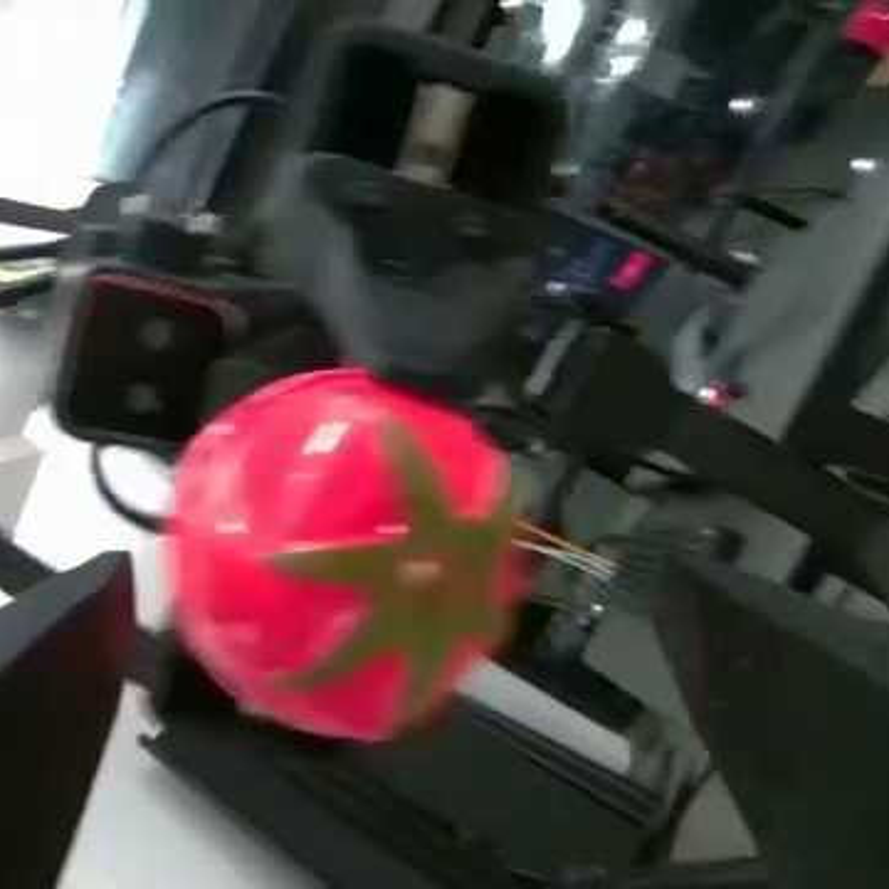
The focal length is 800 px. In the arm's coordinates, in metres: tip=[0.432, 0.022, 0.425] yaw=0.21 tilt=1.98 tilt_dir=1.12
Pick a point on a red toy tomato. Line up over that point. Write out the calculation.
Red toy tomato: at (339, 542)
Where the gripper would land: (405, 581)
Error right in the picture ≈ -0.003 m
Error up in the picture ≈ -0.010 m (measured parallel to the ground, though from here the point appears above the landing spot)
Picture right, in the arm's axes = (cos(yaw), sin(yaw)) = (cos(0.21), sin(0.21)) = (0.978, 0.208)
Picture up, in the arm's axes = (-sin(yaw), cos(yaw)) = (-0.208, 0.978)
Move = error right * picture right + error up * picture up = -0.003 * (0.978, 0.208) + (-0.010) * (-0.208, 0.978) = (-0.001, -0.010) m
Goal = tip + move = (0.432, 0.022) + (-0.001, -0.010) = (0.431, 0.012) m
Length of the move = sqrt((-0.001)^2 + (-0.010)^2) = 0.010 m
Lined up before moving (within 0.02 m)? 0.010 < 0.02, so yes
